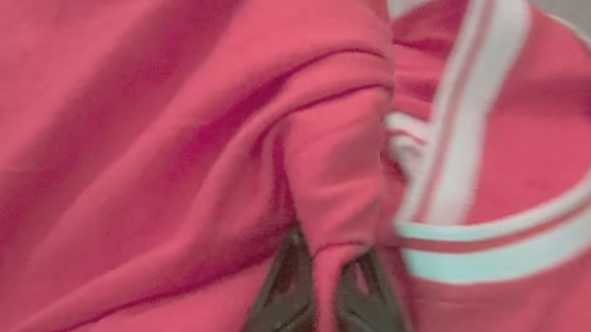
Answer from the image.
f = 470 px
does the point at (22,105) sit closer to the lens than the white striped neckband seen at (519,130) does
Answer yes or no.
yes
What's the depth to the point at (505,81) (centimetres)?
15.0 cm.
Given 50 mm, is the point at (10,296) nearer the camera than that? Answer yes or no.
no
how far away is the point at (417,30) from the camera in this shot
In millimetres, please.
Maybe 163 mm.
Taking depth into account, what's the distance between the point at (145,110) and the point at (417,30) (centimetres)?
~9.7 cm
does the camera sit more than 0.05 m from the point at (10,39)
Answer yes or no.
yes
